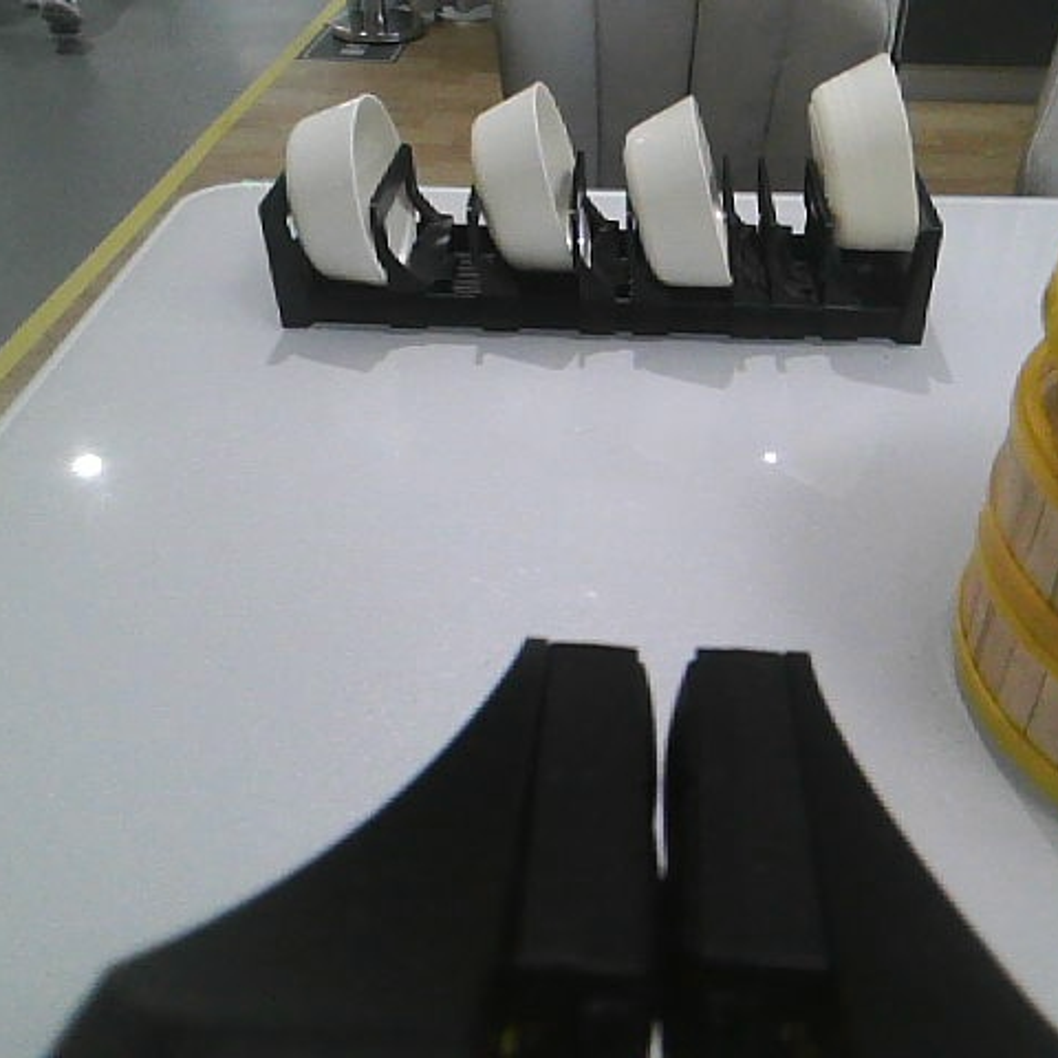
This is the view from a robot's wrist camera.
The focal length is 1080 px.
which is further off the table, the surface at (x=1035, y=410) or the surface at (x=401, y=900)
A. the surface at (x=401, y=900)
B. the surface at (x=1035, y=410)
A

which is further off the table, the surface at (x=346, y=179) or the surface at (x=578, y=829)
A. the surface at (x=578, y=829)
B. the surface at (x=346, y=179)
A

